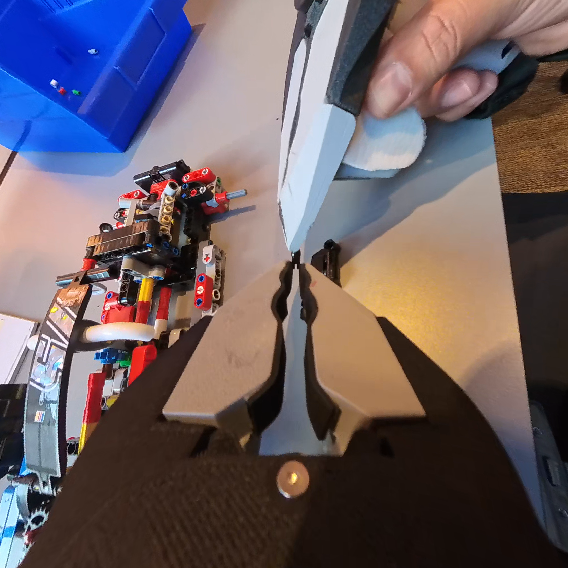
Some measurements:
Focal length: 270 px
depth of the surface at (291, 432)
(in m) Its depth is about 0.143 m.
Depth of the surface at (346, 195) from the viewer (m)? Around 0.181 m.
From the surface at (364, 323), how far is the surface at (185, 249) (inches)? roughly 6.1 in
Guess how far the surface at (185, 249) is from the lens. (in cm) It's 20.3 cm away.
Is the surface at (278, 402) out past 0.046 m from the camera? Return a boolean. True
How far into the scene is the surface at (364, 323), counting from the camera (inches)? 3.6 in, roughly.
